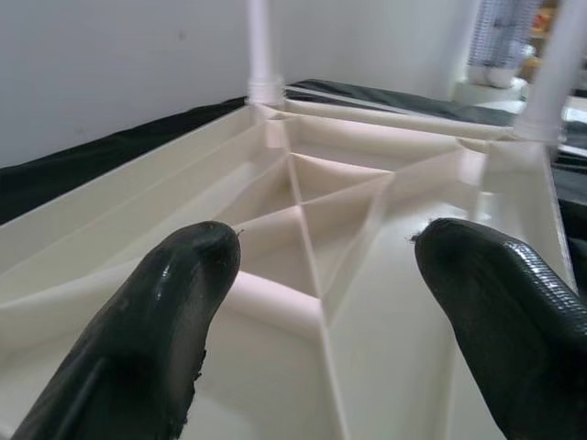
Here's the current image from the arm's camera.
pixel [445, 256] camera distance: 8.7cm
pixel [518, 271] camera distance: 6.7cm
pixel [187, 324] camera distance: 7.1cm
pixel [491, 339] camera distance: 7.1cm
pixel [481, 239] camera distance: 7.8cm
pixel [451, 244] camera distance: 8.5cm
